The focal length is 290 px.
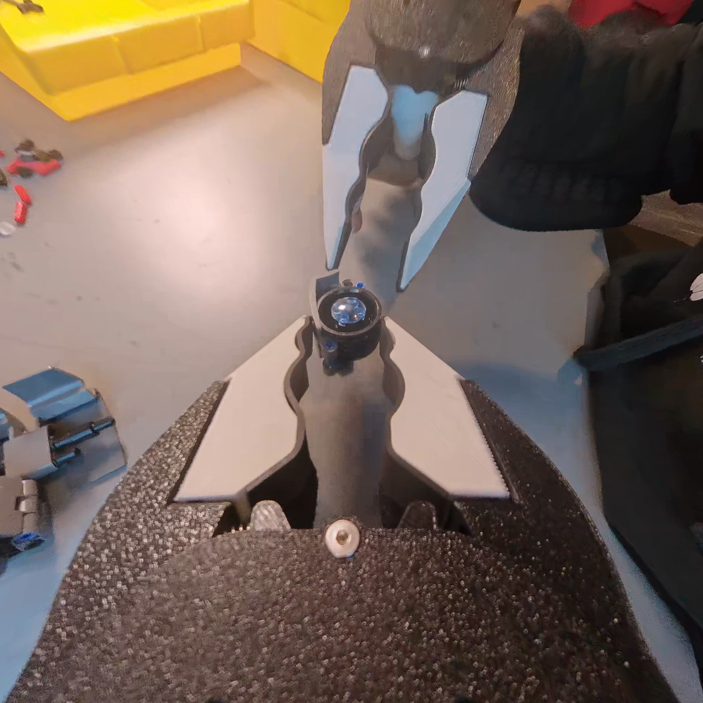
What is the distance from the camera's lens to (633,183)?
27.6 cm

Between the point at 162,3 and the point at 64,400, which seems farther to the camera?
the point at 162,3

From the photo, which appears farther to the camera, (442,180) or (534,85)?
(534,85)

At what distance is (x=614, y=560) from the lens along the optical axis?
156 mm

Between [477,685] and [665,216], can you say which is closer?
[477,685]

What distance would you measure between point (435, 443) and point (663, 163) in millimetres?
359

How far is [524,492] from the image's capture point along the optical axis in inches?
2.51

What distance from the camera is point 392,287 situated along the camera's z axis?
0.713 feet

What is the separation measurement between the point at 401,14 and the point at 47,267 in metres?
0.246

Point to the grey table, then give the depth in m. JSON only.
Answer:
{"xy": [171, 247], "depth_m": 0.205}

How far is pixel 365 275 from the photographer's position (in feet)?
0.719

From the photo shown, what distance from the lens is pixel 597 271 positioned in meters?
0.256

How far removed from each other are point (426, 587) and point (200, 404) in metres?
0.071

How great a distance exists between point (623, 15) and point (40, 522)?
3.723ft

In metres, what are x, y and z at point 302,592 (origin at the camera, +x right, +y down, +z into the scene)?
(-0.008, 0.037, 0.046)

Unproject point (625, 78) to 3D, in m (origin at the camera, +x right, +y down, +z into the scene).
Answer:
(0.208, -0.207, 0.224)

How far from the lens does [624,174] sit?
0.271 meters

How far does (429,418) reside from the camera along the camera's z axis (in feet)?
0.267

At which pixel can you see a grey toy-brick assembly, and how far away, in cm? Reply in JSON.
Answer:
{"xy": [57, 430], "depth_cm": 14.1}
